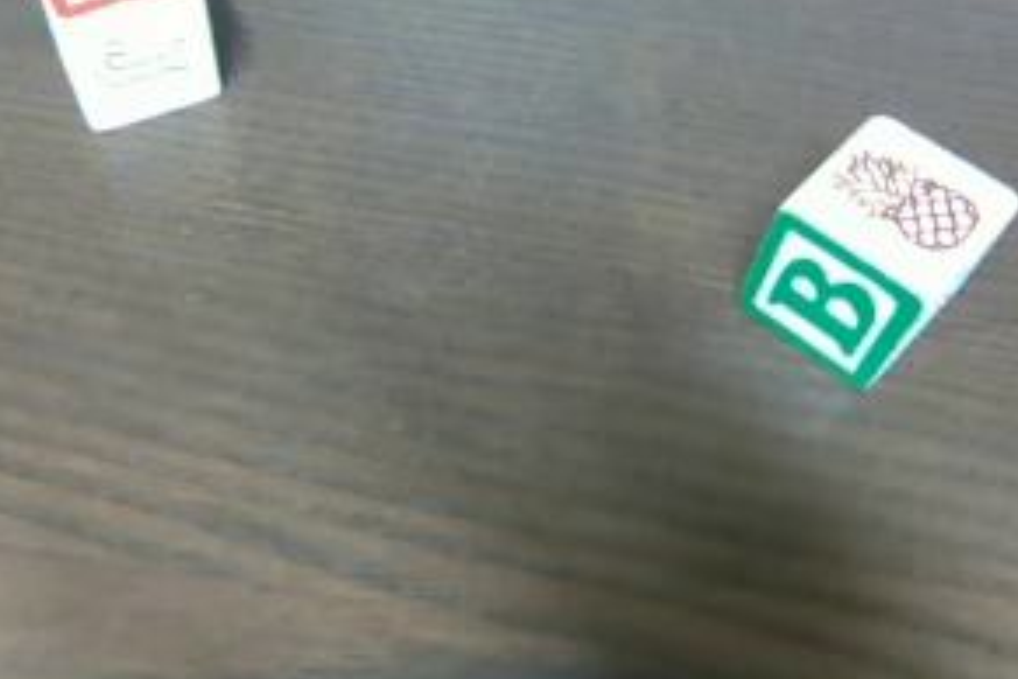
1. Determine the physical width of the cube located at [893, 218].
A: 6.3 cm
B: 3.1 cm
B: 3.1 cm
